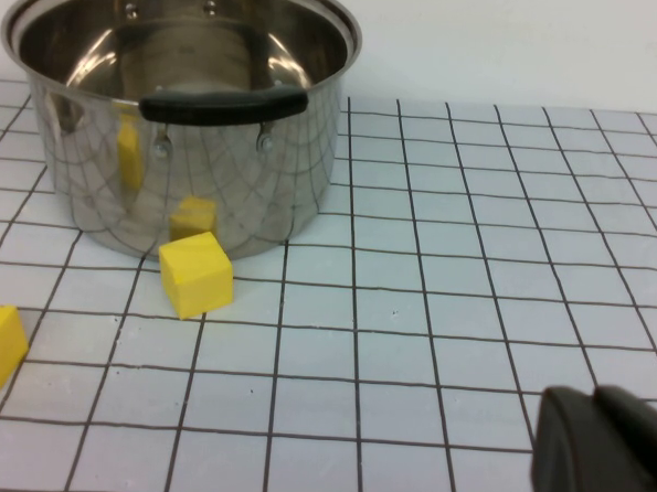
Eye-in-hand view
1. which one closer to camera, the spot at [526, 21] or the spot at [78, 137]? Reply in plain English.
Should be the spot at [78, 137].
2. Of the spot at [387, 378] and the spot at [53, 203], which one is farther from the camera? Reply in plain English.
The spot at [53, 203] is more distant.
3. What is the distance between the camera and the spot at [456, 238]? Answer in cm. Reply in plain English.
55.0 centimeters or so.
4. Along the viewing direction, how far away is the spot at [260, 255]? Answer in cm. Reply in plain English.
The depth is 51.1 centimeters.
